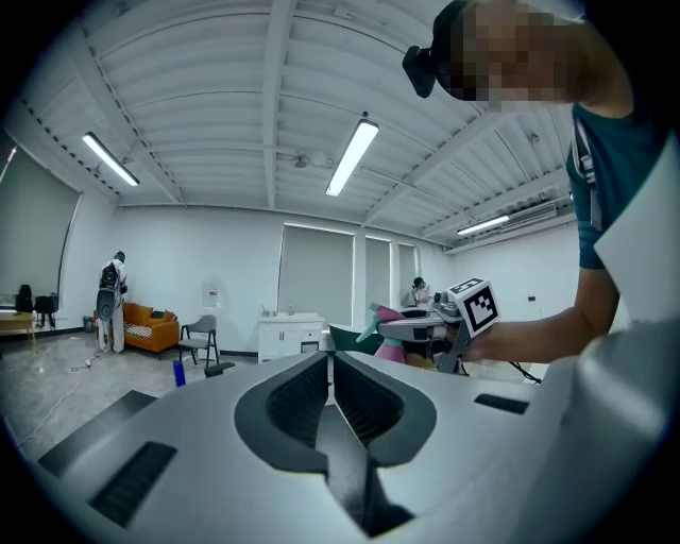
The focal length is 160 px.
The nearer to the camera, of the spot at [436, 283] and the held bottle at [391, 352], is the held bottle at [391, 352].
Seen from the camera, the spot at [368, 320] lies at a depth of 3.55 m.
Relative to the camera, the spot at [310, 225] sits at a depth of 3.36 m.
